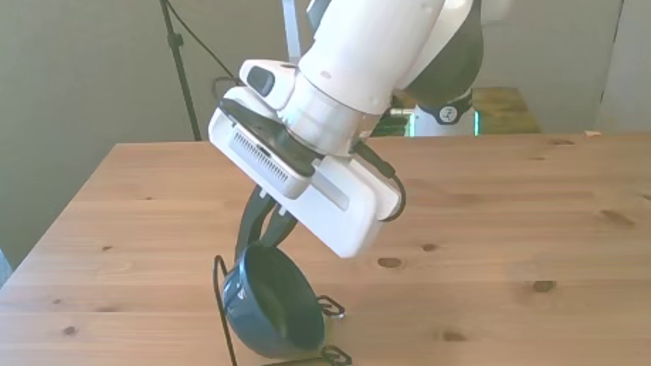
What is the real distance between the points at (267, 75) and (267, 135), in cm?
5.9
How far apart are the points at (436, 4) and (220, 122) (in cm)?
23.8
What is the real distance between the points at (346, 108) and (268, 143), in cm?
10.0
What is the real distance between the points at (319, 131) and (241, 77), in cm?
9.9
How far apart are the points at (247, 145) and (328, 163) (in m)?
0.091
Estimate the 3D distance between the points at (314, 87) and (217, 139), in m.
0.142
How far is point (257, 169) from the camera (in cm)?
53.0
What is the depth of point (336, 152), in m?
0.482
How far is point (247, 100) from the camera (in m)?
0.516
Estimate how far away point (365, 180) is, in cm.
48.0
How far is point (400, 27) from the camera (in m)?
0.432
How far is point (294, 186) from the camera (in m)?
0.513
